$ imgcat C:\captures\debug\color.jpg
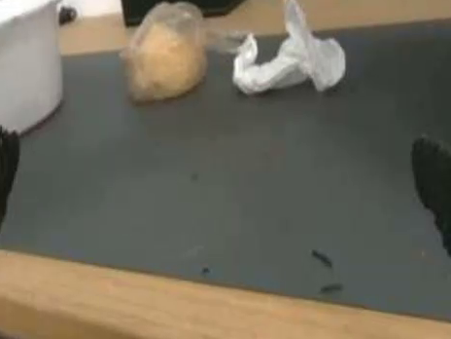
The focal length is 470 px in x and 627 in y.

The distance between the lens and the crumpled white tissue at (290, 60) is 44.7 cm.
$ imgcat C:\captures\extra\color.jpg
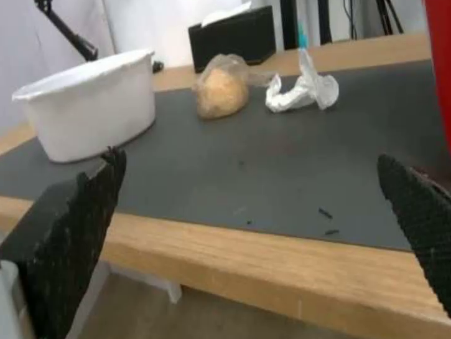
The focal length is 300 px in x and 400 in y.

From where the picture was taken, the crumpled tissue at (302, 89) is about 43.2 cm away.
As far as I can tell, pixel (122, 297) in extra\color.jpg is 129.9 cm from the camera.
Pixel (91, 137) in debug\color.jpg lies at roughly 44.7 cm from the camera.
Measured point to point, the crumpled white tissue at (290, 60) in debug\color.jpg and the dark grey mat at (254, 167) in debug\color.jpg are 12.3 cm apart.
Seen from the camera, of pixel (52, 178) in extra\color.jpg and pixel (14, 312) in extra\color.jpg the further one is pixel (52, 178) in extra\color.jpg.
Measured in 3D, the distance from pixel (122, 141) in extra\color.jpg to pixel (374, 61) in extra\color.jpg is 47.3 cm.
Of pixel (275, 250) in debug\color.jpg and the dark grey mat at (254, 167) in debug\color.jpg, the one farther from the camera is the dark grey mat at (254, 167) in debug\color.jpg.
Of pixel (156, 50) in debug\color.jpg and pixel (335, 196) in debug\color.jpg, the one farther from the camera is pixel (156, 50) in debug\color.jpg.
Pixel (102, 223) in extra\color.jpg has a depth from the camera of 10.7 cm.
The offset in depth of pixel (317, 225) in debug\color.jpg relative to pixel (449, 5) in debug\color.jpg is -30.4 cm.
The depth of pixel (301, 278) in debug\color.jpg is 26.3 cm.
